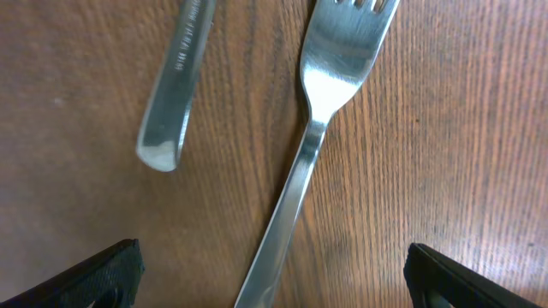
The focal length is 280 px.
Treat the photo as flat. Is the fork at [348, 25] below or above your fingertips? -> In the photo, the fork at [348, 25] is above the fingertips.
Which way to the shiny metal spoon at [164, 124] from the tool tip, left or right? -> Should be left.
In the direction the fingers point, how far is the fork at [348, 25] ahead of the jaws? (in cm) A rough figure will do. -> About 3 cm along the axis.
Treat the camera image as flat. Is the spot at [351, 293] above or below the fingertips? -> The spot at [351, 293] appears below the fingertips in the camera image.
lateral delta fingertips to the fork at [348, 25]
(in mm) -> 27 mm right to line up with the fork at [348, 25].
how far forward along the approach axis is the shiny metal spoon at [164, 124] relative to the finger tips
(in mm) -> 36 mm more.
